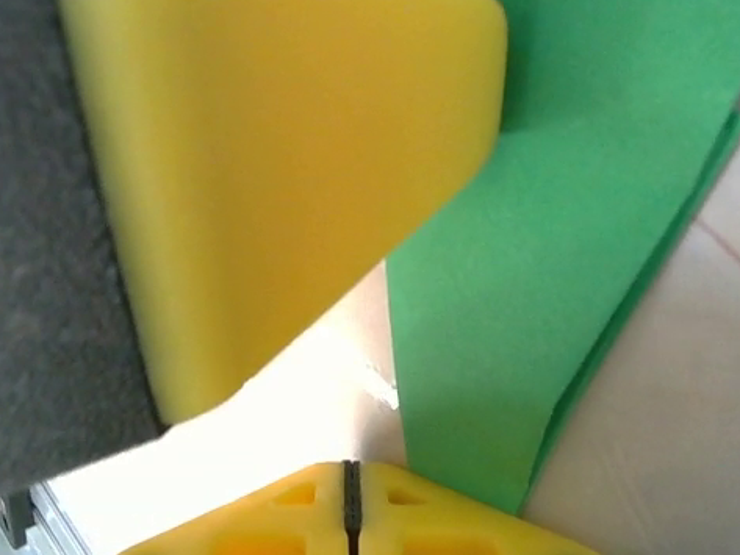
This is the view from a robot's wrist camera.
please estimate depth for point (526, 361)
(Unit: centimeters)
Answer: 6.8 cm.
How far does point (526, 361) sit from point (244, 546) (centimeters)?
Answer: 3.8 cm.
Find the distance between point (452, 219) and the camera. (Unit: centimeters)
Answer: 6.9 cm.
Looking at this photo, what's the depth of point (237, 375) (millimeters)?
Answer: 41 mm.
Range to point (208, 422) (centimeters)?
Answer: 12.7 cm.
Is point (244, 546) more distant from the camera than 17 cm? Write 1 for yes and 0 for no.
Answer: 0
